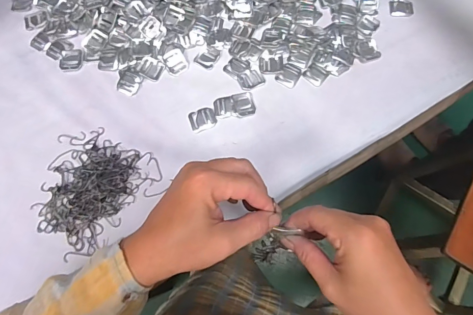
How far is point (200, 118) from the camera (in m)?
0.47
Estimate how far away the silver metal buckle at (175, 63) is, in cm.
50.6
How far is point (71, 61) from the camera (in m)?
0.51
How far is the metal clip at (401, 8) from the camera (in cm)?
54.3
